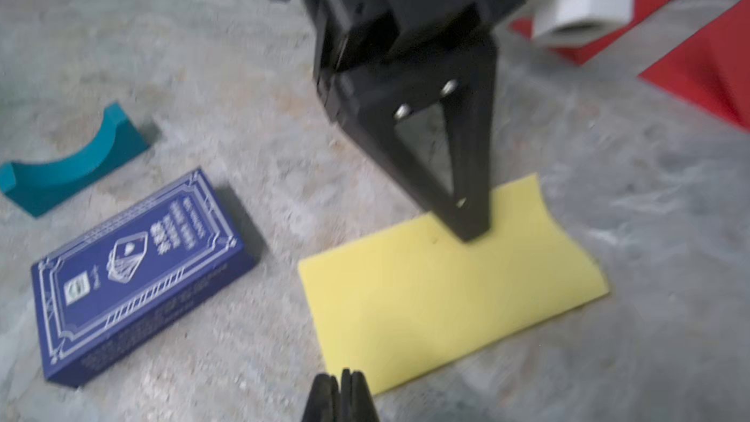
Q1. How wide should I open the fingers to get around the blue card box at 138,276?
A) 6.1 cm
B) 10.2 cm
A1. A

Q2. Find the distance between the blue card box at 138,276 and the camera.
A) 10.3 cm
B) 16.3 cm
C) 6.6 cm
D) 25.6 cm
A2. B

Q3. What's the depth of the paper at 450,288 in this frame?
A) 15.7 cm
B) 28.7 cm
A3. A

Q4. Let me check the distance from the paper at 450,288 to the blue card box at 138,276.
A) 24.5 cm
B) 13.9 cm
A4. B

